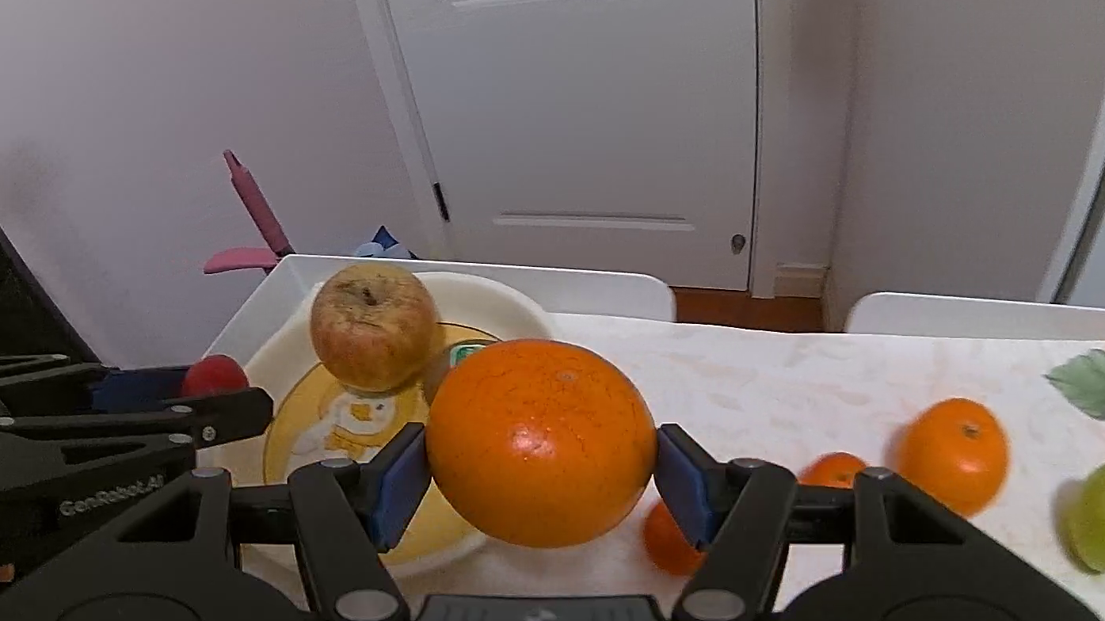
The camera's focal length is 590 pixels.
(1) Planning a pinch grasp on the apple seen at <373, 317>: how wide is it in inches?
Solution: It measures about 2.8 inches.
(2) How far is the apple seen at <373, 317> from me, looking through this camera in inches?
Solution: Approximately 11.7 inches.
